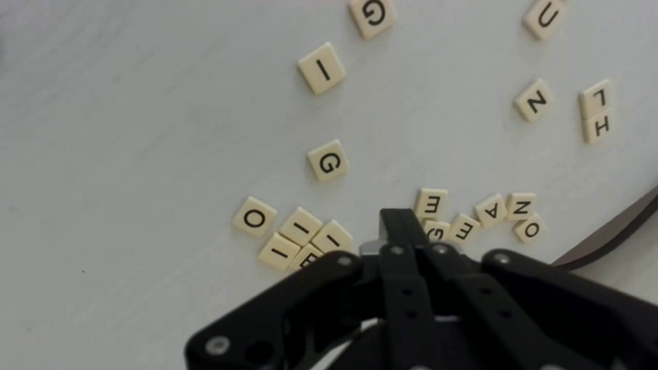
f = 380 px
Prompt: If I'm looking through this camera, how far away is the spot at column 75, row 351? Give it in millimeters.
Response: Around 212 mm.

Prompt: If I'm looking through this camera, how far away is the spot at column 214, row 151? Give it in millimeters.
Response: Around 188 mm.

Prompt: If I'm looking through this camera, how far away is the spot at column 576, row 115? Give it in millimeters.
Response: Around 237 mm.

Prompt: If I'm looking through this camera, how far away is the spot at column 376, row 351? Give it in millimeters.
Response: Around 86 mm.

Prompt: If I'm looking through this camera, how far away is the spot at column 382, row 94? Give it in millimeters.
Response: Around 199 mm.

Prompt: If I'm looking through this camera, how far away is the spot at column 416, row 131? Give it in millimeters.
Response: Around 212 mm.

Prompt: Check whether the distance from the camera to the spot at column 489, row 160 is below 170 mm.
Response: No

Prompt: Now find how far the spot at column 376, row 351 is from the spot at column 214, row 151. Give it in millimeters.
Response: Straight line: 135 mm.

